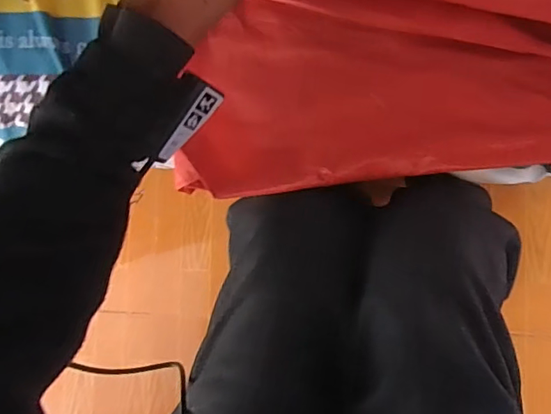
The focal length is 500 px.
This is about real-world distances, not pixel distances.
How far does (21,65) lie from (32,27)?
3.8 cm

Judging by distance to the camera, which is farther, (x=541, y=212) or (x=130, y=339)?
(x=130, y=339)

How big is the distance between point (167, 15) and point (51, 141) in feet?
0.34

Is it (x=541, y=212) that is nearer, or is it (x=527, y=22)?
(x=527, y=22)

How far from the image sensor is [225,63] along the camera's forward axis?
16.99 inches

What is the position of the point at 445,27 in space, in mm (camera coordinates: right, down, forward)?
(135, -142, 366)

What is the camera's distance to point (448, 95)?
1.243ft

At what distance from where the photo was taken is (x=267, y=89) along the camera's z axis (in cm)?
41.9

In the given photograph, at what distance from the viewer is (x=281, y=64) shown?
41.4cm

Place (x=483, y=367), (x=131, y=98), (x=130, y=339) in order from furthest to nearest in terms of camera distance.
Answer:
(x=130, y=339)
(x=483, y=367)
(x=131, y=98)

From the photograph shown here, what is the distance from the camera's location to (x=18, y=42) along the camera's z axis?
0.49m

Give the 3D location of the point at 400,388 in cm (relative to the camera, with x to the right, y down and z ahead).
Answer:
(10.0, 13.9, 39.8)

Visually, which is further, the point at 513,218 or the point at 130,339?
the point at 130,339

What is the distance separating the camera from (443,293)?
384 mm

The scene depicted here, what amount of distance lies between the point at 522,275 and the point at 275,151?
64.8cm

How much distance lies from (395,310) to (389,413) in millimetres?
77

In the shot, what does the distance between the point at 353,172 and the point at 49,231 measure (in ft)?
0.73

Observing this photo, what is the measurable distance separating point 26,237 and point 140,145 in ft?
0.29

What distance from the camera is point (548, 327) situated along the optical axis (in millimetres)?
851

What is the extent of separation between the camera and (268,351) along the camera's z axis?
0.43 metres

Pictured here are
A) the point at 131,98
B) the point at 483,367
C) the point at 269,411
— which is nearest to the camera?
the point at 131,98

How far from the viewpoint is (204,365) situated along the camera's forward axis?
18.41 inches

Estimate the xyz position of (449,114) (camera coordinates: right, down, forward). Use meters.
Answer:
(0.143, -0.075, 0.383)
